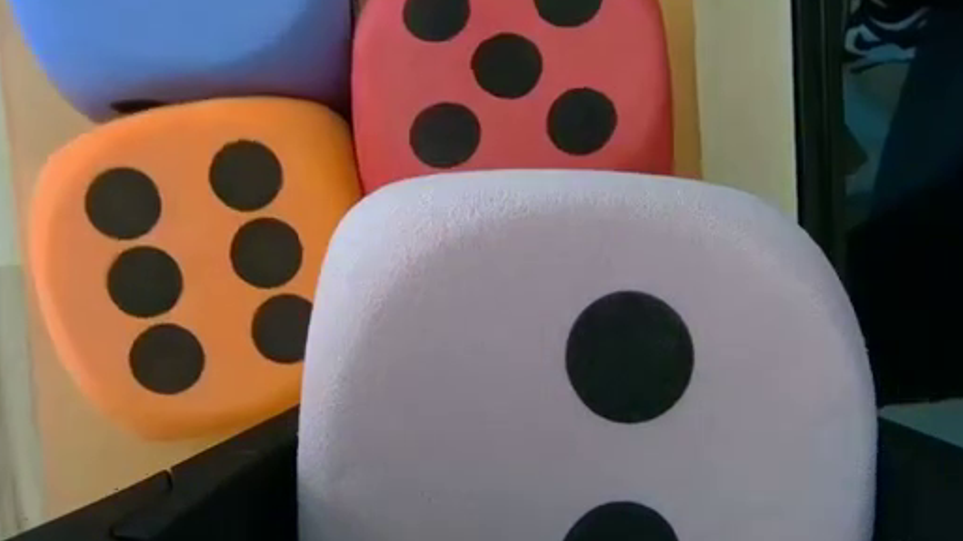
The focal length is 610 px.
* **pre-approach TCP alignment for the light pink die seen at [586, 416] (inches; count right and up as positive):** [0.0, 0.6]
